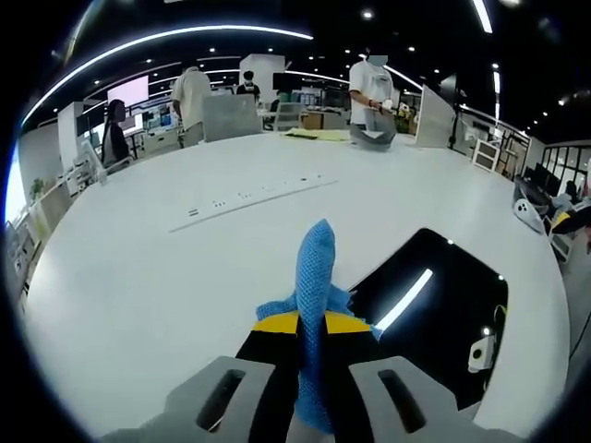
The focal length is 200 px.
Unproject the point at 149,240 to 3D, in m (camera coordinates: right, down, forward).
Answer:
(-0.206, 0.019, 0.194)

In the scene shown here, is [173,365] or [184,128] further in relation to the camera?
[184,128]

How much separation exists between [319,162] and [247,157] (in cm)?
19.2

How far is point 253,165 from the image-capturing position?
418mm

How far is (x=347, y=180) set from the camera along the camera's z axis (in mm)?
361

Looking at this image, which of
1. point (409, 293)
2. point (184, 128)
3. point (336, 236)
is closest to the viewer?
point (409, 293)

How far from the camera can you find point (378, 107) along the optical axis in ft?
3.74

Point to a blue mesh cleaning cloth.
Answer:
(312, 305)

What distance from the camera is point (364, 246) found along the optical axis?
0.681 feet

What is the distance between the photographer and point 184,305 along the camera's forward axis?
0.438ft

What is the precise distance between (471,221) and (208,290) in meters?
0.42

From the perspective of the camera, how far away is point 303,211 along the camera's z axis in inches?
10.29

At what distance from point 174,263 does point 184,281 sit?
3.2 centimetres

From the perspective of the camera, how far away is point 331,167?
1.389ft

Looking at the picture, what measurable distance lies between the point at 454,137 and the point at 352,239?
2.08 m

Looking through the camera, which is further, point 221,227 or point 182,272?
point 221,227

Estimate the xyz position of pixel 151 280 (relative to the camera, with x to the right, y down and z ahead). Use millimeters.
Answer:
(-157, 55, 147)

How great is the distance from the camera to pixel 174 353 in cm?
9.7
